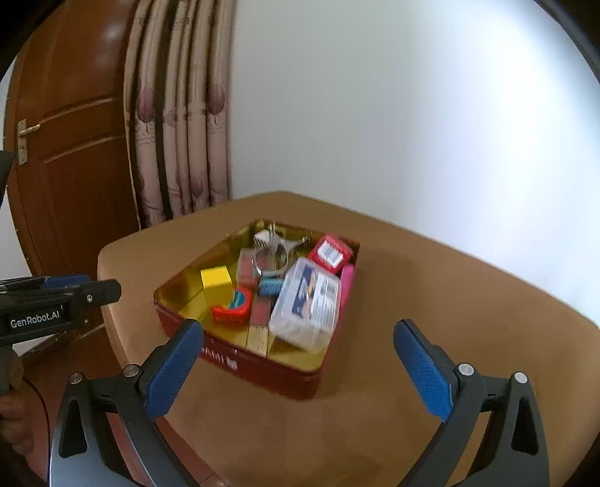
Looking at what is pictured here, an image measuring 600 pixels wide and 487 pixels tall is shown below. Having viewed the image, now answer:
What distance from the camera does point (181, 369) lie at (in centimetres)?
8.0

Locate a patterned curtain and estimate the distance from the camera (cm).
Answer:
(180, 131), 73.5 cm

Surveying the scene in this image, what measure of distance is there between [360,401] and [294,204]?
567mm

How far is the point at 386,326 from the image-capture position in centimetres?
28.5

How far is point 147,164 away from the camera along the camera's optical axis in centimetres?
68.4

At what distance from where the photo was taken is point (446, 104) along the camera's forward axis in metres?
0.379

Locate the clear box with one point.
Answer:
(308, 299)

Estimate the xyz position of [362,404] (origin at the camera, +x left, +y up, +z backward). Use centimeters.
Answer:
(-6.2, -14.9, -19.1)

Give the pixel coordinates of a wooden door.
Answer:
[75, 149]

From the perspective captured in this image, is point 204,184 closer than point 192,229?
No

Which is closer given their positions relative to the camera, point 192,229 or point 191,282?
point 191,282

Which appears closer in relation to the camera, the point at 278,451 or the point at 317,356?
the point at 278,451

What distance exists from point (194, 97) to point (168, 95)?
112 mm

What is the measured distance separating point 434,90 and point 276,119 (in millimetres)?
518

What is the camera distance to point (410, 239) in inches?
20.78

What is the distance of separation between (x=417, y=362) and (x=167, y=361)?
102 mm

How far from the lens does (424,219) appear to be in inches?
21.25

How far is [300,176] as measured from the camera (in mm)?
738

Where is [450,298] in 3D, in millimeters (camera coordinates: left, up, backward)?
(-262, -77, -338)

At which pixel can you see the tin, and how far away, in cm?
(262, 368), 18.6 cm

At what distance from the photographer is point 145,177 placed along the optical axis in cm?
69.9
